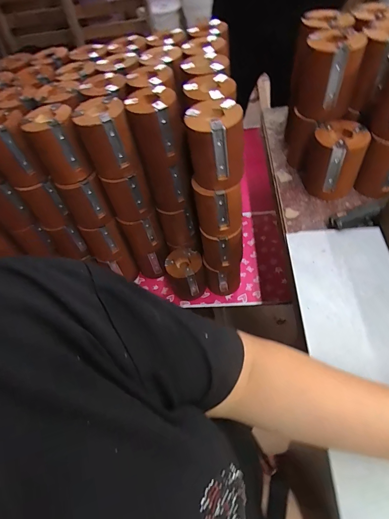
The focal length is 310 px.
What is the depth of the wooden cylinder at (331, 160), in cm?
51.5
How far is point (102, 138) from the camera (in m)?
0.473
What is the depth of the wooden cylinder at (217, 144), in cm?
46.0
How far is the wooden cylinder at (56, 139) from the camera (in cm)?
52.0
